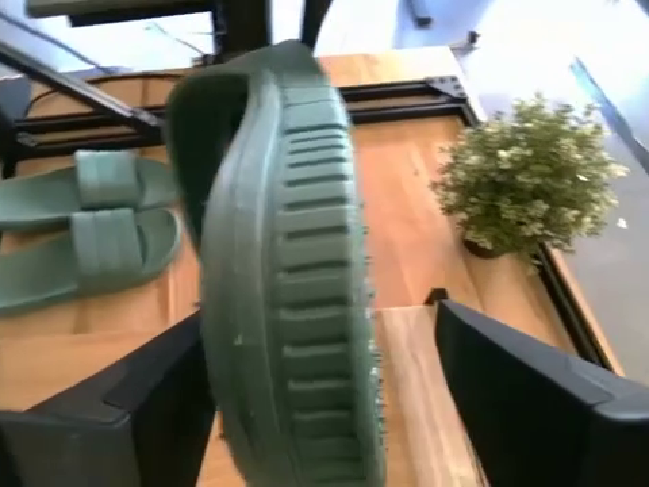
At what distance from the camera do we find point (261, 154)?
0.078 meters

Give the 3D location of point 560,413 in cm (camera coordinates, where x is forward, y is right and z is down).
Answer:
(6.6, 3.5, 2.5)

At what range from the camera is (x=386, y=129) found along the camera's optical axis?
0.740 meters

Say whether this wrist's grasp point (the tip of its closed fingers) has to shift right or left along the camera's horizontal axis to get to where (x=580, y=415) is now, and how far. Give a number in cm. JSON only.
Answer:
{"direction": "right", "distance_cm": 3.2}

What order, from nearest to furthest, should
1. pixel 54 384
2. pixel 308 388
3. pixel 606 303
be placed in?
pixel 308 388
pixel 54 384
pixel 606 303

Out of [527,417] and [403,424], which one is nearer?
[527,417]

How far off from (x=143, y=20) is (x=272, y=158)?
0.919m

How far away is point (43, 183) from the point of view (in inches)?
22.82

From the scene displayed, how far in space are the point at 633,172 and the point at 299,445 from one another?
2343mm

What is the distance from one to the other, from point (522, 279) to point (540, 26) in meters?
2.449

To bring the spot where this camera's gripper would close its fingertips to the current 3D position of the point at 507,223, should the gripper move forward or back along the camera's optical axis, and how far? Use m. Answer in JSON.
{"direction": "forward", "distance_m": 0.376}

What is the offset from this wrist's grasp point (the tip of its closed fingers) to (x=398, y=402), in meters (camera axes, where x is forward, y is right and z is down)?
(0.262, 0.058, 0.115)

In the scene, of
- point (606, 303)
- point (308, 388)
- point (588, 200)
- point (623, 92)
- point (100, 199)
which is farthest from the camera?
point (623, 92)

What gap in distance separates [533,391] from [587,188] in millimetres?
466

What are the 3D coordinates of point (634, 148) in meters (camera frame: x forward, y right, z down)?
(2.056, 1.396, -0.431)

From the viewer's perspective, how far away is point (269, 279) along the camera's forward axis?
0.068 m

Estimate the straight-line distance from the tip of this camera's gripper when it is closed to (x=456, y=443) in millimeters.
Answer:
305

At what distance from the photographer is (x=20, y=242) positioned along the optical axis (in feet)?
1.817

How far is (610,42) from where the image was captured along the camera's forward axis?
2464mm

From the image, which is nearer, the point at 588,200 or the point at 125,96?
the point at 588,200

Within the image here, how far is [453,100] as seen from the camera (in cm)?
76.8

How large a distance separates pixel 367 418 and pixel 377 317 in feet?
1.129

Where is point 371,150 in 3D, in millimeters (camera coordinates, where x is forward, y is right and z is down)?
(711, 74, -149)

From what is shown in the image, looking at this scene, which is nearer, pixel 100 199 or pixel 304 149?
pixel 304 149

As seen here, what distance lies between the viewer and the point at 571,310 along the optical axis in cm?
58.2

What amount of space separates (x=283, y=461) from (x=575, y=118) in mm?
532

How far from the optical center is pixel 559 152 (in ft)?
1.493
